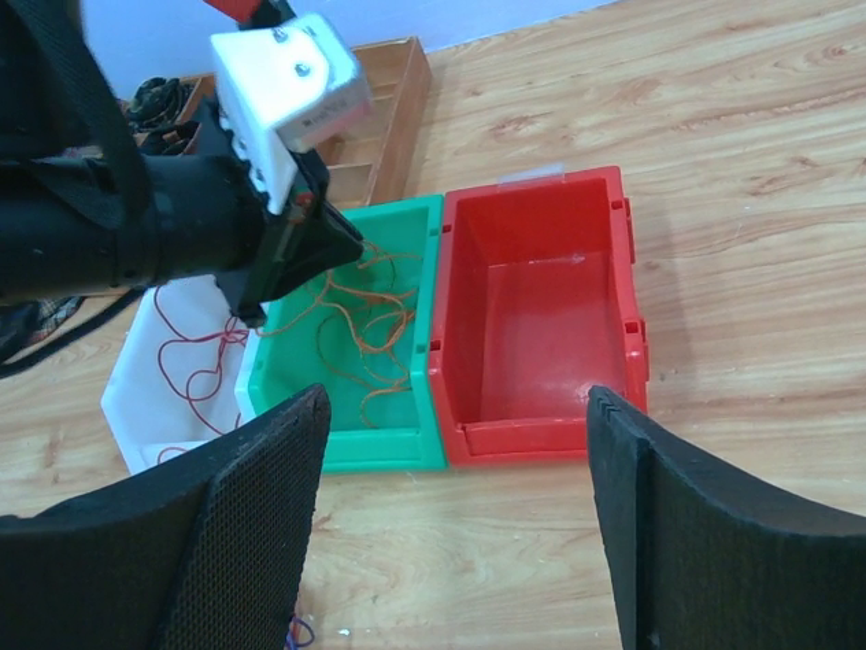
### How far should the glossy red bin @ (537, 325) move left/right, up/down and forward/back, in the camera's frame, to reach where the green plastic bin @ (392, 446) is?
9.6 centimetres left / 7.5 centimetres down / 5.8 centimetres back

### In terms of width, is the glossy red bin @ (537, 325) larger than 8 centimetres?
Yes

